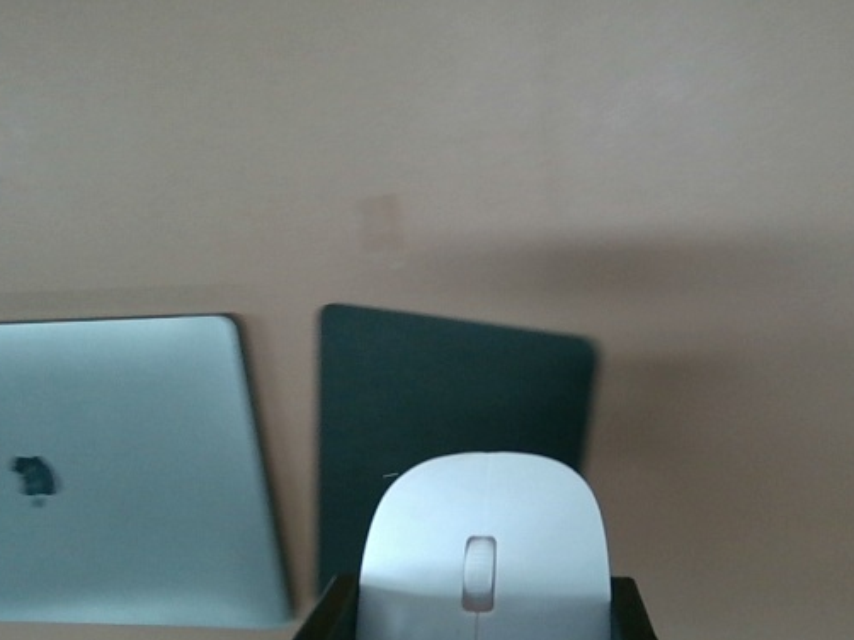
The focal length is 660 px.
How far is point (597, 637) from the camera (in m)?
0.137
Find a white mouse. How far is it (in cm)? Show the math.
Position in the image: (482, 610)
Endpoints: (359, 606), (608, 606)
Apparent size = 608 − 359 = 249 px
True size ≈ 5.3 cm
Depth = focal length × true size ÷ apparent size = 660 × 5.3 ÷ 249 = 14.0 cm
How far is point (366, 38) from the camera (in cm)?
33.3
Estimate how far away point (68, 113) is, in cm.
36.3
